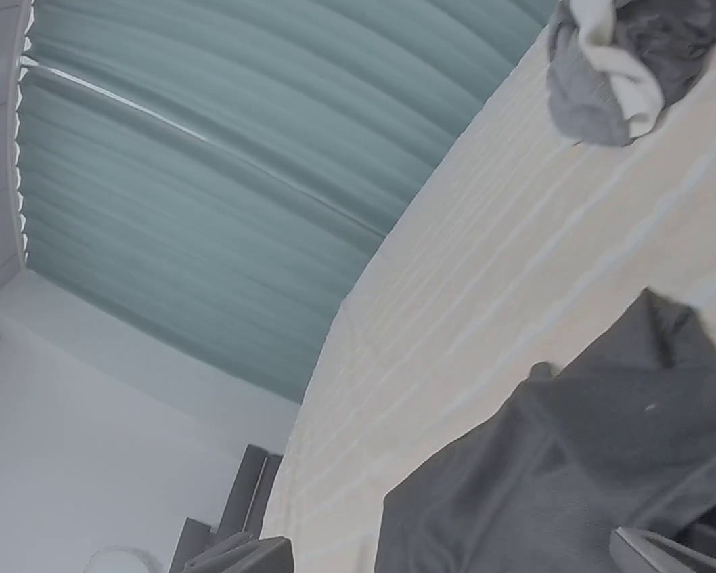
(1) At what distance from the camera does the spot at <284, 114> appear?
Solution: ~1599 millimeters
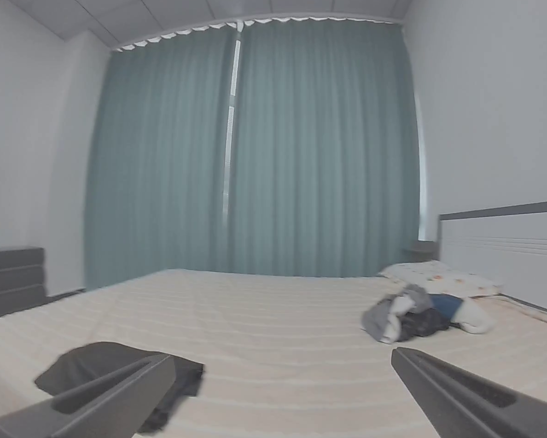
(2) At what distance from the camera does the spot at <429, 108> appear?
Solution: ~1669 millimeters
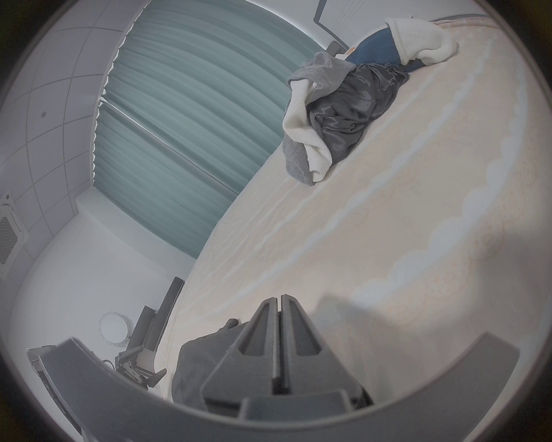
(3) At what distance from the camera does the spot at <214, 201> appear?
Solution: ~1780 millimeters
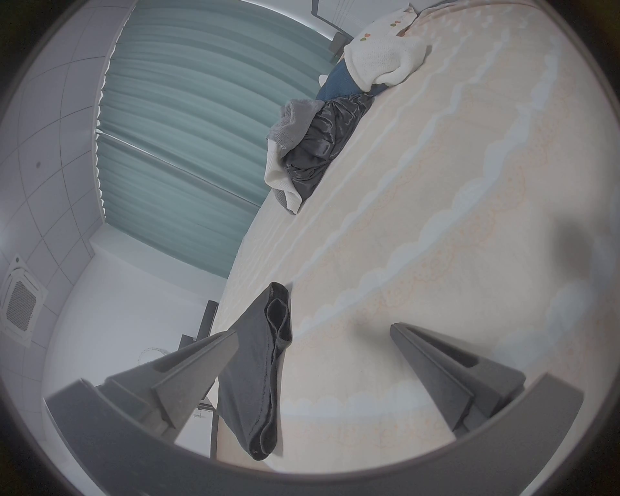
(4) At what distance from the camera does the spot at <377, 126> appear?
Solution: ~196 millimeters
